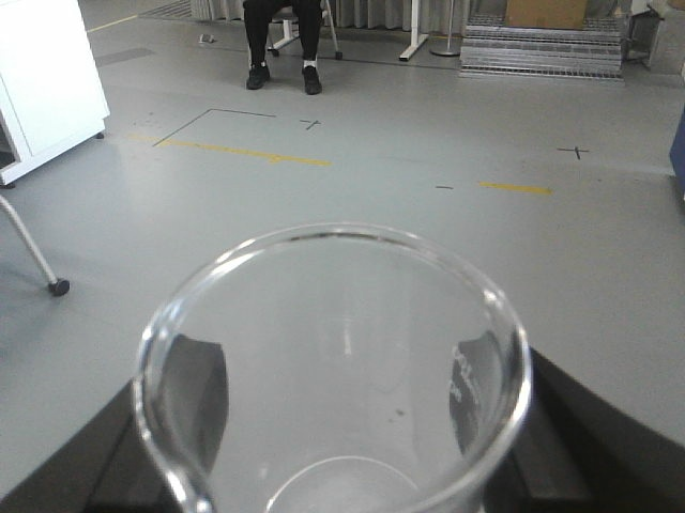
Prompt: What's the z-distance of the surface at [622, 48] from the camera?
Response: 347 centimetres

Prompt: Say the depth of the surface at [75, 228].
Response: 203 centimetres

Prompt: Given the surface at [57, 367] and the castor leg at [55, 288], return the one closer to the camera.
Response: The surface at [57, 367]

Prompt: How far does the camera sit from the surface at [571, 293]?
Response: 164 centimetres

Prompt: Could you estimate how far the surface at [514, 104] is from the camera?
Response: 301 centimetres

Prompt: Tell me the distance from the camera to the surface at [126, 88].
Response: 342 centimetres

